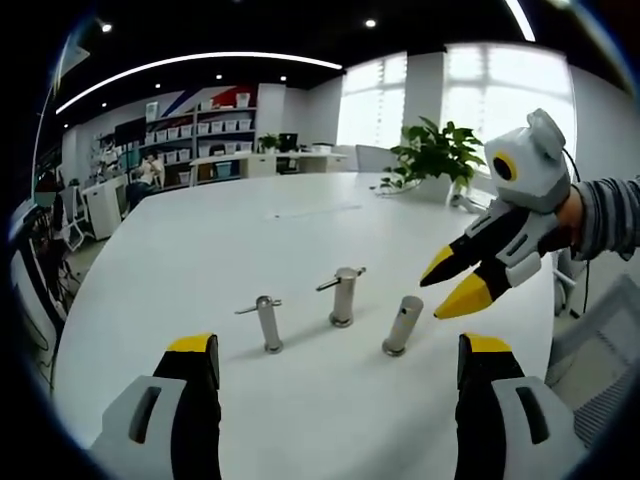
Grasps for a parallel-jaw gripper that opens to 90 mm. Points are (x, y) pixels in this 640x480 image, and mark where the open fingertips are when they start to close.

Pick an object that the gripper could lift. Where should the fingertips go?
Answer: [[313, 288], [369, 313]]

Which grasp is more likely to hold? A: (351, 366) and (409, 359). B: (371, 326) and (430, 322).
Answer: B

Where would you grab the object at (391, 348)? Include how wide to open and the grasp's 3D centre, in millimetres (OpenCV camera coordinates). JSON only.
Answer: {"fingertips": [[382, 318], [423, 334]], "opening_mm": 42, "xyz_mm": [64, 75, 176]}

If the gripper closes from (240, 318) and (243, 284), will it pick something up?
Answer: No

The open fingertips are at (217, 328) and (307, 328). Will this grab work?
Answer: Yes

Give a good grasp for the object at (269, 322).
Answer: [[252, 345], [284, 309]]

